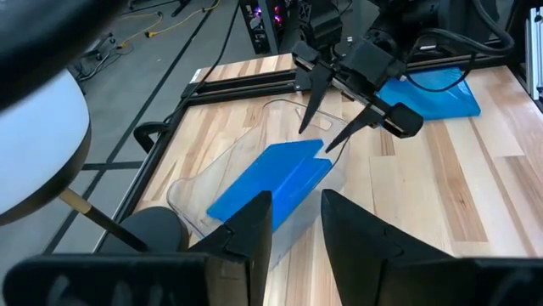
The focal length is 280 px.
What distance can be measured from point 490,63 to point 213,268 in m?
0.707

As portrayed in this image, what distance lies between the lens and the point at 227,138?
61.8 centimetres

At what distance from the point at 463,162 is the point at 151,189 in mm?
575

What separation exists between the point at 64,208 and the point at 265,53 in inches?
76.45

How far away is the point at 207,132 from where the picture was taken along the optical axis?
2.135ft

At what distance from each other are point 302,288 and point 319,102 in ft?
0.811

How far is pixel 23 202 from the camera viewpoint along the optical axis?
0.771ft

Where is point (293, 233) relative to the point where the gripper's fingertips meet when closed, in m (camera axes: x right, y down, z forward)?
(0.020, 0.100, 0.314)

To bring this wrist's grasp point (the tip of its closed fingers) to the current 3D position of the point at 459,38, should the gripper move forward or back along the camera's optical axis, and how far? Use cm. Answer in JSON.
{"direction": "forward", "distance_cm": 15.9}

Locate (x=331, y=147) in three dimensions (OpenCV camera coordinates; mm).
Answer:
(77, -11, 368)

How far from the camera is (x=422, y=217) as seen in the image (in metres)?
0.388

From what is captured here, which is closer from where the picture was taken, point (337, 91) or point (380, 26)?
point (380, 26)

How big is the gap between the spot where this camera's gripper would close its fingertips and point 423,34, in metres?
0.277

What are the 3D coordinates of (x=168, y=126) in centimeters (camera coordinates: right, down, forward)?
(-25.7, -7.2, 67.1)

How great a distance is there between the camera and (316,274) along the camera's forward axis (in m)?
0.374

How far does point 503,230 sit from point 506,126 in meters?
0.198

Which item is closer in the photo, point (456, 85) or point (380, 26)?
point (380, 26)

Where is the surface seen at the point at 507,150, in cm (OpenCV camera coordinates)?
(36.3, -0.9, 42.0)

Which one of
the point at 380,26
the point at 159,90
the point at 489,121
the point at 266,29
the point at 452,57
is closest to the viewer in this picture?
the point at 380,26

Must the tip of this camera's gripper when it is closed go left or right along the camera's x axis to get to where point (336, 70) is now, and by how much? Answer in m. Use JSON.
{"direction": "right", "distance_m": 0.069}

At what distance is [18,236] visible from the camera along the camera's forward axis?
6.045ft

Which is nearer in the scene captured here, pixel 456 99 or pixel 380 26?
pixel 380 26

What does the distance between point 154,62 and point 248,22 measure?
4.897 ft

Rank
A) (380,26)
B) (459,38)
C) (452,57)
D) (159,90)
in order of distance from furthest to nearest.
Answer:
(159,90), (452,57), (380,26), (459,38)

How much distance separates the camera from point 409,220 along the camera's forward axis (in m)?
0.389

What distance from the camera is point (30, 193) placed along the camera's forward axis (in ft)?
0.772

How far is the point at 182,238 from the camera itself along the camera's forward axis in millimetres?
447
